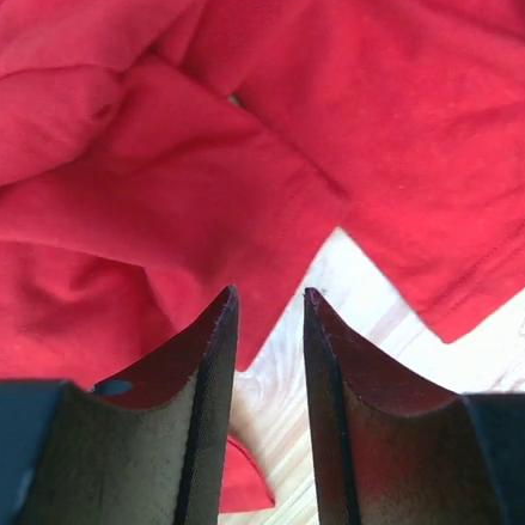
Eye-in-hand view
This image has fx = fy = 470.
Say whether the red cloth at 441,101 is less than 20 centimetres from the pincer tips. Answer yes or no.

yes

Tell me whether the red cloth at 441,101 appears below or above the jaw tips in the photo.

above

